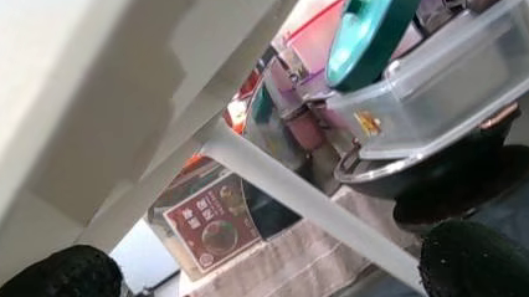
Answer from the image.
Prompt: What does the reddish poster measure across?
Response: It measures about 0.18m.

Prompt: Give the depth of the reddish poster relative to the camera.
Response: Approximately 1.24m.

